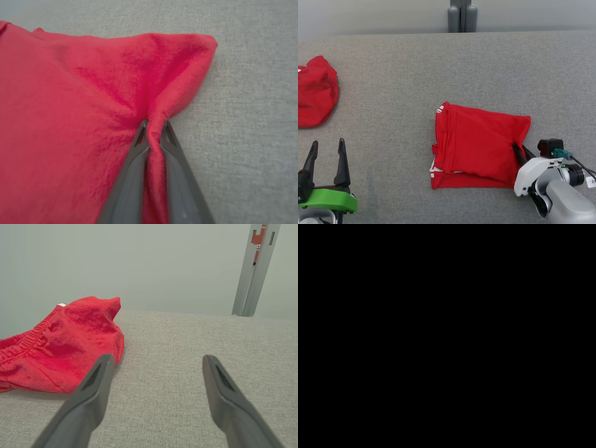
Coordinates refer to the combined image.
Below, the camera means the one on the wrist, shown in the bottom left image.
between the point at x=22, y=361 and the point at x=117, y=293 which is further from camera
The point at x=117, y=293, by depth.
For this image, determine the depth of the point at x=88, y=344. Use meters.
It's 0.255 m away.
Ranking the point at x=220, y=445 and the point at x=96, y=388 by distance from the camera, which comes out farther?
The point at x=220, y=445 sits farther back.
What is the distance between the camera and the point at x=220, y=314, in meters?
The depth is 0.760 m.
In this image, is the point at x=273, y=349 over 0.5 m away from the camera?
No.
